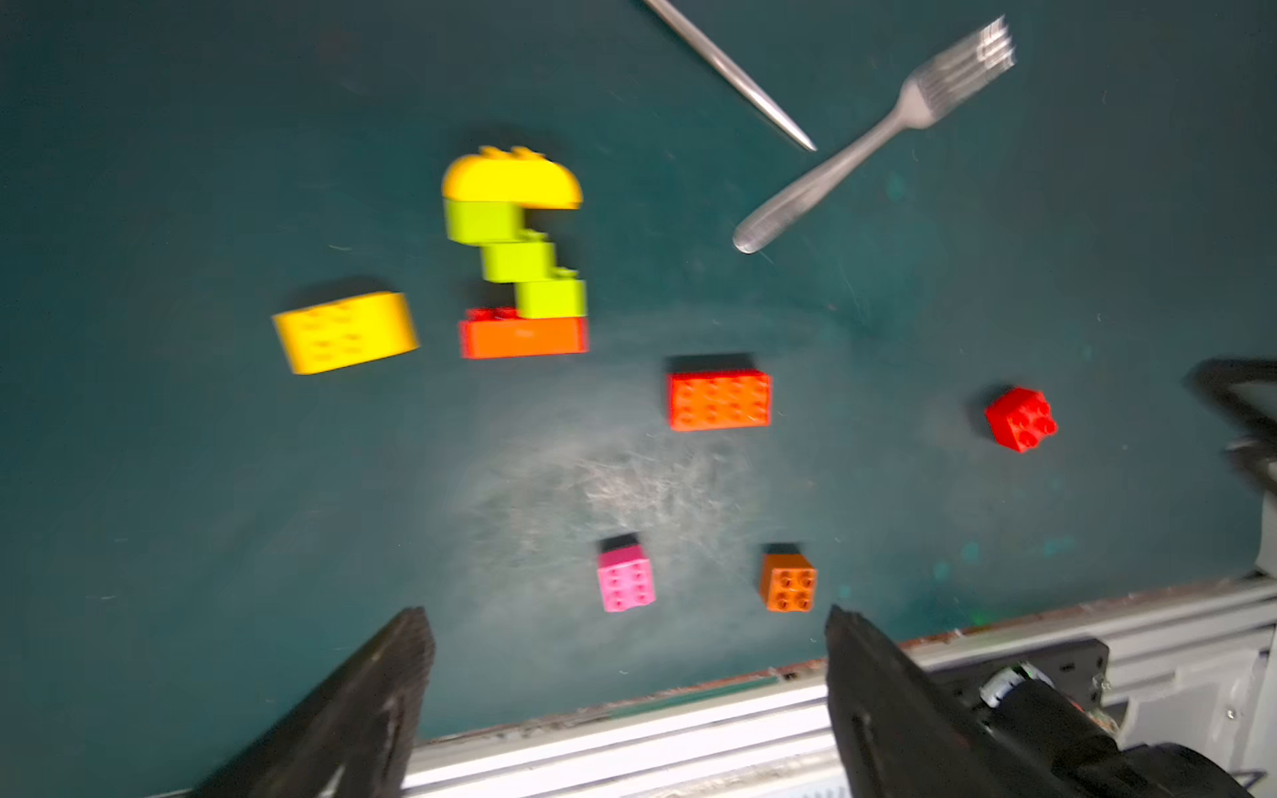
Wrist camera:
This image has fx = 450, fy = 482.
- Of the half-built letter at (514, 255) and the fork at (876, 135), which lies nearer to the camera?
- The half-built letter is nearer.
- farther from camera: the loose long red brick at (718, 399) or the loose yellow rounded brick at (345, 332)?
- The loose long red brick is farther.
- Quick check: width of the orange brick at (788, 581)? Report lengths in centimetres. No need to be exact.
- Around 4 cm, I'd say.
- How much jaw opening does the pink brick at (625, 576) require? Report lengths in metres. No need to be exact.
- Probably around 0.03 m.
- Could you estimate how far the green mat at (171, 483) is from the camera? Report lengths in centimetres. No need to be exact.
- Approximately 27 cm.
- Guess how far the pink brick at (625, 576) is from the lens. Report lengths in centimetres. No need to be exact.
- I'd say 30 cm.
